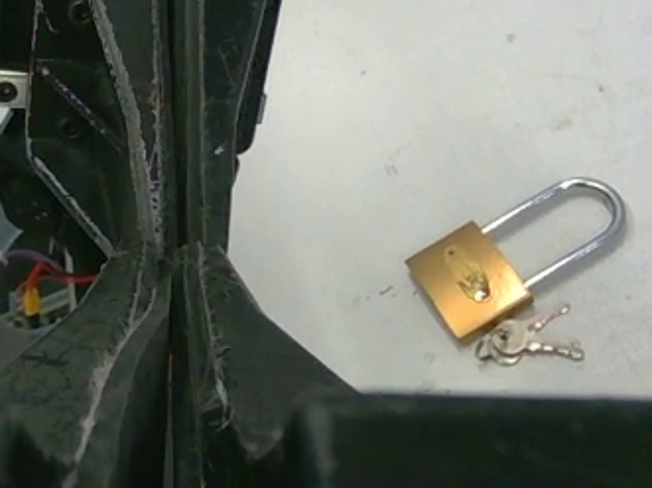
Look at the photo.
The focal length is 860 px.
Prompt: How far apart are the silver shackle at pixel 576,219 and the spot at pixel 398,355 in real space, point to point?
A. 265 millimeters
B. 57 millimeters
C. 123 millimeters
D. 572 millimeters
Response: C

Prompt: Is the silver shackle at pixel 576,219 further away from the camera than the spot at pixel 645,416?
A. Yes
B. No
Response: A

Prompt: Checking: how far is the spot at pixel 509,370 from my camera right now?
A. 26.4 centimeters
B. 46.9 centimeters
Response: B

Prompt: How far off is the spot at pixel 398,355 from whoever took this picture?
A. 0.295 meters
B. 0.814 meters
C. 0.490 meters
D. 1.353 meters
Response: C

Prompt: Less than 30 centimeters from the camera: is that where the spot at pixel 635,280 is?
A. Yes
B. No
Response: B

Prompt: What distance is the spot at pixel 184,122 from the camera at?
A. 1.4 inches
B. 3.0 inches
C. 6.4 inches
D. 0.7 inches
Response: C

